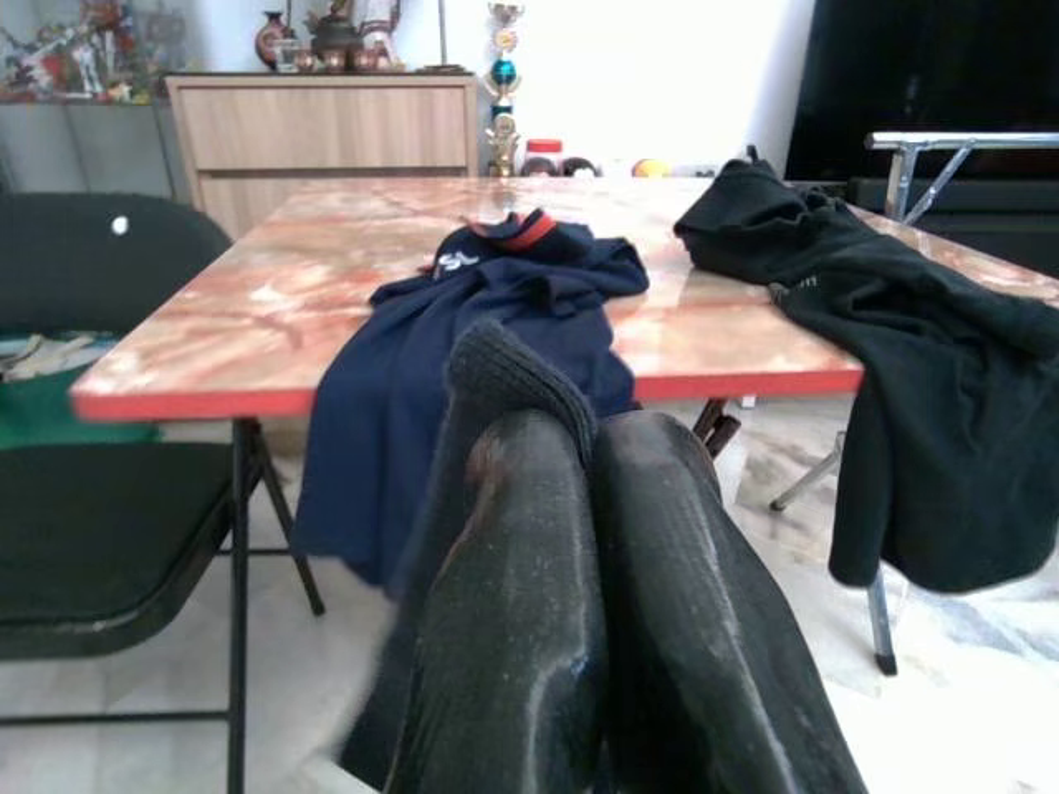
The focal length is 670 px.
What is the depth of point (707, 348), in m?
0.503
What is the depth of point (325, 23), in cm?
131.6
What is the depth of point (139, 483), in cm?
85.3
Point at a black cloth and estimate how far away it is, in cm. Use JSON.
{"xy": [670, 533], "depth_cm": 6.5}
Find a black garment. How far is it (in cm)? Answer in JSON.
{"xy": [950, 462], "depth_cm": 46.4}
